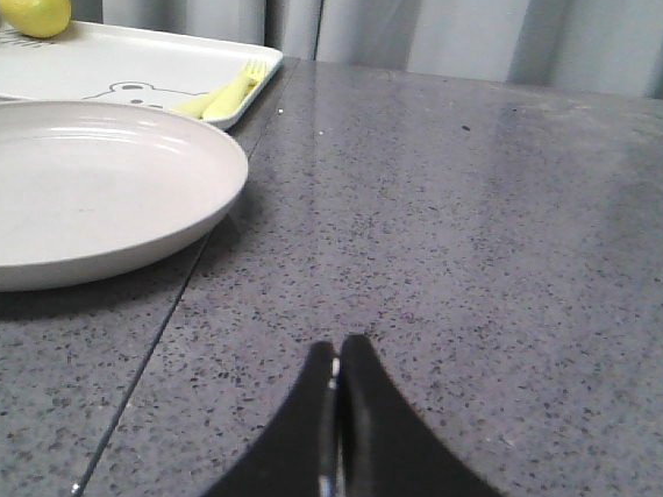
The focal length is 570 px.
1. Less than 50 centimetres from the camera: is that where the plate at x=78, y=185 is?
yes
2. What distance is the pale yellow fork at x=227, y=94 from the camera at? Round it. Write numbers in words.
forty-six centimetres
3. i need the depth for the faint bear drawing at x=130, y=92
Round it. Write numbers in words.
forty-eight centimetres
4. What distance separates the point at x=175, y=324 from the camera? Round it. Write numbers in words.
twenty-three centimetres
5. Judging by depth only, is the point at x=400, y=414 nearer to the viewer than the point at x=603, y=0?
yes
